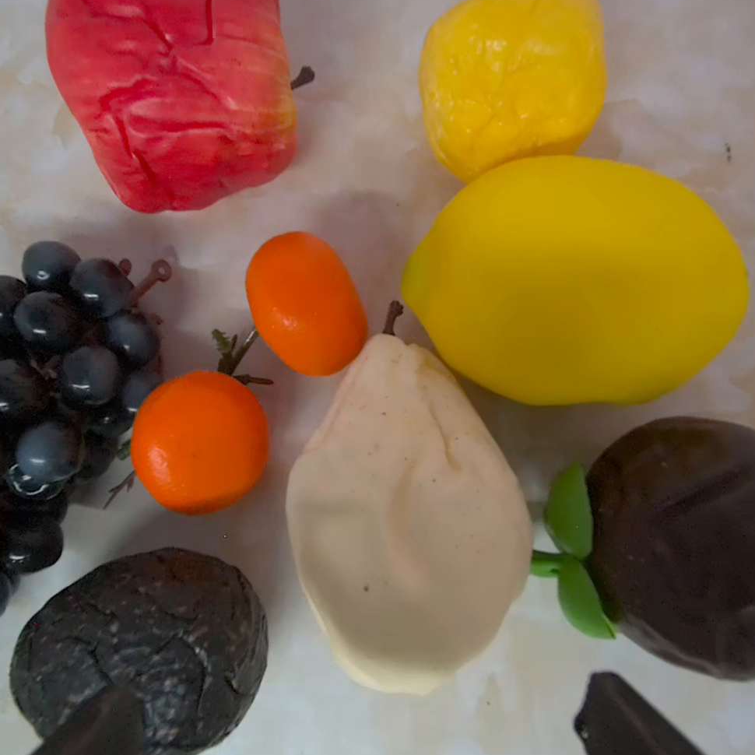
In the frame, which way do you look from the cream pear to find the avocado: down or up?
A. down B. up
A

With respect to the avocado, is the cream pear on the right or the left as seen in the photo?
A. right B. left
A

Hey, quick question: would the cream pear be too wide for the gripper if the fingers open to 20 mm?
A. No B. Yes
B

